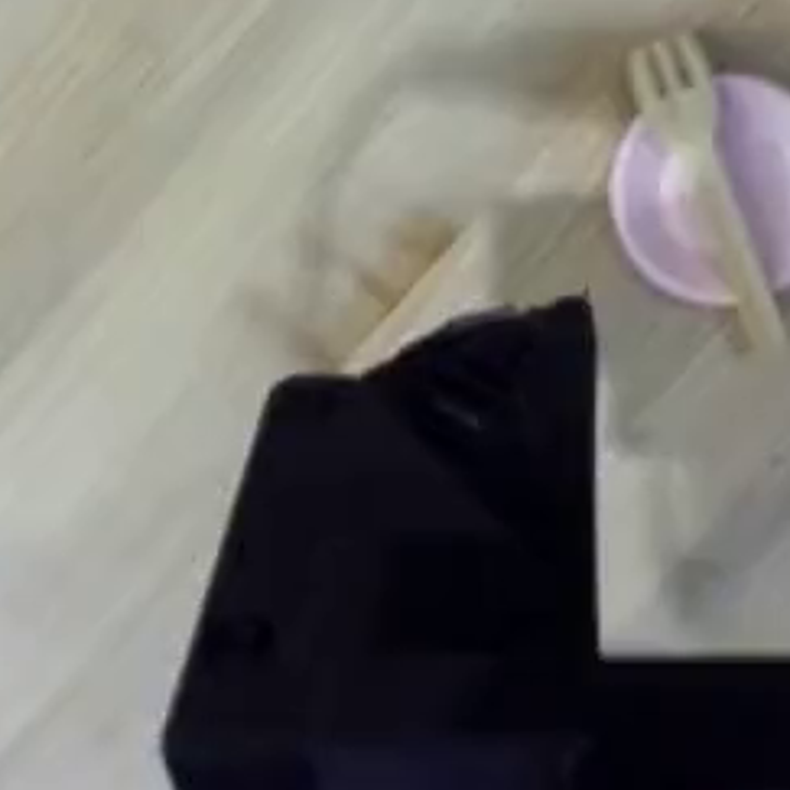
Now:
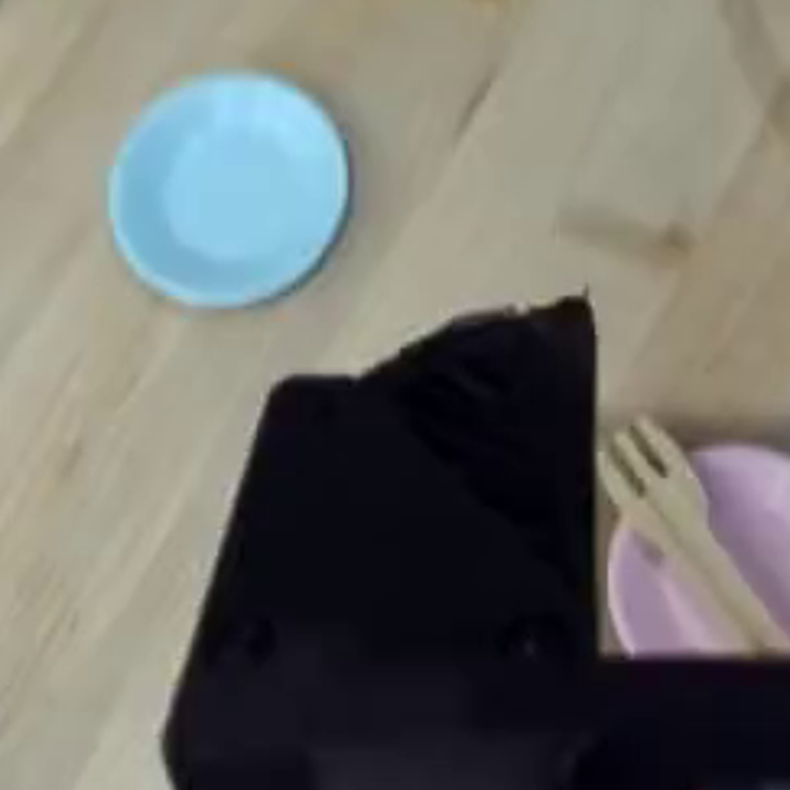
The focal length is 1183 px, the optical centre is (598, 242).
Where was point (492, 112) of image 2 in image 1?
out of view
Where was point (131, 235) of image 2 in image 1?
out of view
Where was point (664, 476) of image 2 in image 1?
[688, 88]
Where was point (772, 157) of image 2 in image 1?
out of view
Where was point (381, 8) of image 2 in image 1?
out of view
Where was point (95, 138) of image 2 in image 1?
out of view
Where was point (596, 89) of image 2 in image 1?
out of view
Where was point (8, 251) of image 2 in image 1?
out of view
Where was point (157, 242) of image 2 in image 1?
out of view
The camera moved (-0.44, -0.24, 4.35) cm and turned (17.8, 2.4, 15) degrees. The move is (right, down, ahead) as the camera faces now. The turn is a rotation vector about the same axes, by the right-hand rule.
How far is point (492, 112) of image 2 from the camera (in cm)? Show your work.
In image 1: out of view, so can't triangulate
Estimated depth: about 41.0 cm
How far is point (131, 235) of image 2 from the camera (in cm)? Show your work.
In image 1: out of view, so can't triangulate
Estimated depth: about 38.9 cm
